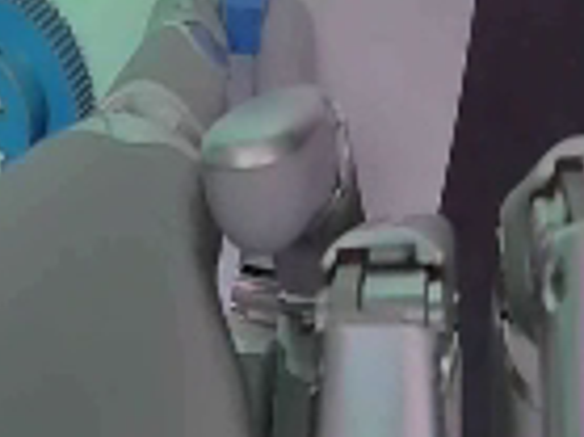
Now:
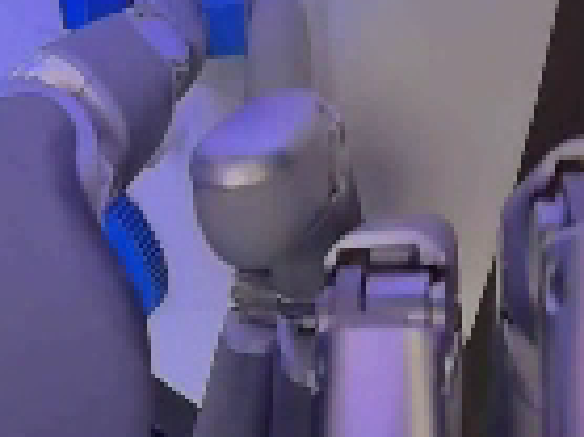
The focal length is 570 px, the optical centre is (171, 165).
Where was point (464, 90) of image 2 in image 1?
out of view
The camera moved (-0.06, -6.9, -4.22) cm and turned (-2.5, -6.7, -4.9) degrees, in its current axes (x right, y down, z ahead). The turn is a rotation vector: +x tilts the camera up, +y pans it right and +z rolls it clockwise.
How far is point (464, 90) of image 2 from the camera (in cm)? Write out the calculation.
In image 1: out of view, so can't triangulate
Depth ≈ 12.3 cm
